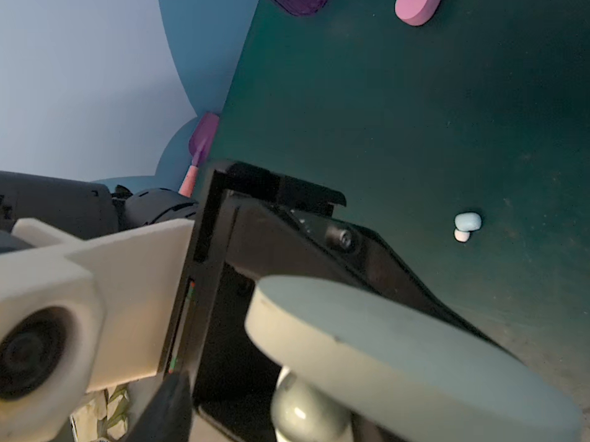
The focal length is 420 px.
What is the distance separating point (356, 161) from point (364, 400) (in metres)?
0.437

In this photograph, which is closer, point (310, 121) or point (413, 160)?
point (413, 160)

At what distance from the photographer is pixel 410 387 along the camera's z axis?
6.9 centimetres

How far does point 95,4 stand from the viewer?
57.4cm

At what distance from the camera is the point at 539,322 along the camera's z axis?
13.84 inches

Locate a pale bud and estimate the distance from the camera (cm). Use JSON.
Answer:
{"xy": [308, 411], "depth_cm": 10.0}

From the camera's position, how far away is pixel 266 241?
126mm

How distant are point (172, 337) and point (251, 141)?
526mm

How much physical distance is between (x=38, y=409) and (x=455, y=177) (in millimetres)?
386

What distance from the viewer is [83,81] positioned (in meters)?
0.611

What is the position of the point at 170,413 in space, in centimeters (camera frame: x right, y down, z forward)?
(-2.4, 3.4, 8.4)

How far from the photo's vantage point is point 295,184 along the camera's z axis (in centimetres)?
15.9

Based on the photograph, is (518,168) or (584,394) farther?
(518,168)

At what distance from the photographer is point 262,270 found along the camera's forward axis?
0.413ft

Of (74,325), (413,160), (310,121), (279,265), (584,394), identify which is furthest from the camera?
(310,121)

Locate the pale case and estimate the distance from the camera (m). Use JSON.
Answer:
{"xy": [411, 371], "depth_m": 0.069}

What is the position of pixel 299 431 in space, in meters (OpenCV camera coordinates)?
(0.001, 0.043, 0.101)

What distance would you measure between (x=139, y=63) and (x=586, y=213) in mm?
617

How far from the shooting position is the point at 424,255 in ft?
1.390
